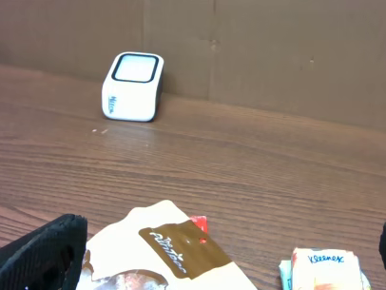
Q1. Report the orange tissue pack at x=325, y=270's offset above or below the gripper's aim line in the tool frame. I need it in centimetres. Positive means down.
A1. +13.1

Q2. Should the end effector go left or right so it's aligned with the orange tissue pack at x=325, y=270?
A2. right

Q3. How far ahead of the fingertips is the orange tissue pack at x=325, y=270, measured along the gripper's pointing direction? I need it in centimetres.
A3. 9.3

